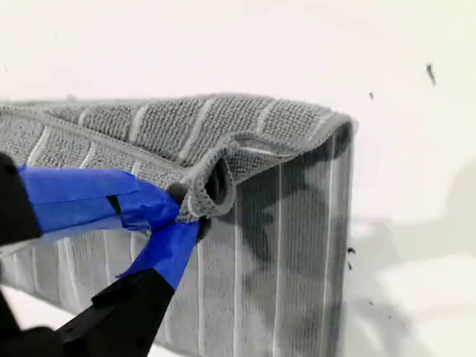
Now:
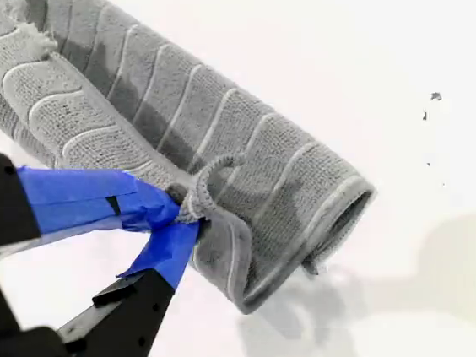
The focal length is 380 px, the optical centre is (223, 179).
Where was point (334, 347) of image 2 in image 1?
out of view
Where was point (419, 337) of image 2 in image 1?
out of view
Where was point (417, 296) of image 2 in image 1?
out of view
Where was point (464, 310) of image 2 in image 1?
out of view
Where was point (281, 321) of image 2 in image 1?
out of view
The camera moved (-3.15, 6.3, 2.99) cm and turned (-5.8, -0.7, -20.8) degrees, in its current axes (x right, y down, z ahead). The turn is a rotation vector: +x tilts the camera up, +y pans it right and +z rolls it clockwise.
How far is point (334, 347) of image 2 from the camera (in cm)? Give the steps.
Same point in image 1: out of view, so can't triangulate
Depth ~ 19.6 cm
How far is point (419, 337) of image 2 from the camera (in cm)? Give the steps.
Same point in image 1: out of view, so can't triangulate
Depth ~ 17.5 cm
